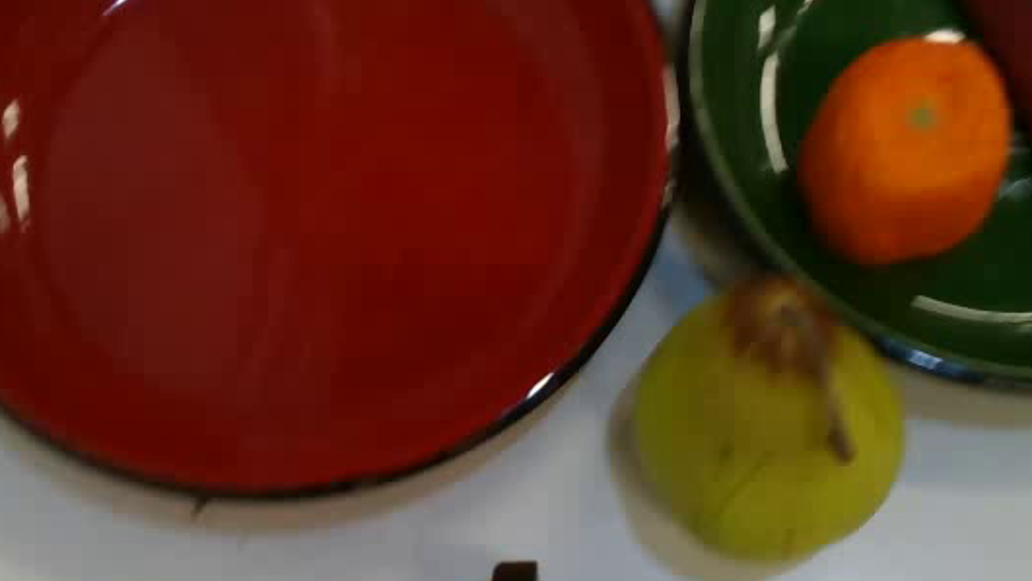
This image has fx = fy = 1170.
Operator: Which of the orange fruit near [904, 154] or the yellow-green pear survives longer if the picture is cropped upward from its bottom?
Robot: the orange fruit
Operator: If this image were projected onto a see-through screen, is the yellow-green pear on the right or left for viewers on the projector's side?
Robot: right
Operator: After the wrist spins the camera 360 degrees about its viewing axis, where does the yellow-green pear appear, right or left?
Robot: right
